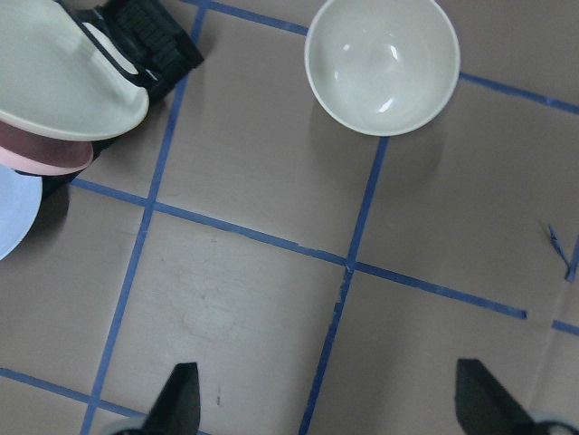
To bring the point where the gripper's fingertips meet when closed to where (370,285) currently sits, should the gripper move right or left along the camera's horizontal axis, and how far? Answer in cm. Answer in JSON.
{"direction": "right", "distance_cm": 7.7}

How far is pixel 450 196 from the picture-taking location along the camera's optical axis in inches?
18.87

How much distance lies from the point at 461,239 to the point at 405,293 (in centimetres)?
8.9

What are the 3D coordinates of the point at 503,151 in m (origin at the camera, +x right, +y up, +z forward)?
(0.240, 0.074, 0.478)

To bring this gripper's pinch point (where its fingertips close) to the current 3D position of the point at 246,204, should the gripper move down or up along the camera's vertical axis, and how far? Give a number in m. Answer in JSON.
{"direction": "up", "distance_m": 0.073}

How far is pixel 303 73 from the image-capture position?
1.582ft

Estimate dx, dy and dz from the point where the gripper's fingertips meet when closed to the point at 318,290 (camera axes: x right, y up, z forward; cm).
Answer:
(1.8, -2.7, 32.3)

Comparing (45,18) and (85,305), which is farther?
(85,305)

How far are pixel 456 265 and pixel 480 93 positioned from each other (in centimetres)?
19.9

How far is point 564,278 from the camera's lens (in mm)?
476

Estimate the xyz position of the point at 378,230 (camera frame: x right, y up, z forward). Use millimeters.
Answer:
(98, -16, 481)

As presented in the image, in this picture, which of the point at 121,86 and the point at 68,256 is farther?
the point at 68,256

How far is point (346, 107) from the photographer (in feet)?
1.535

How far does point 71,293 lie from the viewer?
0.489 meters

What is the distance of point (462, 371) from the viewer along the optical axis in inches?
5.50

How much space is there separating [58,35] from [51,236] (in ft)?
0.728

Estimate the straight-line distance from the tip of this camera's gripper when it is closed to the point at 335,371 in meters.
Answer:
0.347

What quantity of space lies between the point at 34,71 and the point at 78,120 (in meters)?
0.070

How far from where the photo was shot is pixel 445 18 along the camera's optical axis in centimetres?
43.0

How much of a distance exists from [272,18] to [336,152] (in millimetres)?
172

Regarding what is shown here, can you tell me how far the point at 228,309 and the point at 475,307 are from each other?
0.284m

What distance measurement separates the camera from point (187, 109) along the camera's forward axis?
0.484m

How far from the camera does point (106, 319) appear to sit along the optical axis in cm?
48.8

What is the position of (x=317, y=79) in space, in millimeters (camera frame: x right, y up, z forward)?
(25, 141, 431)
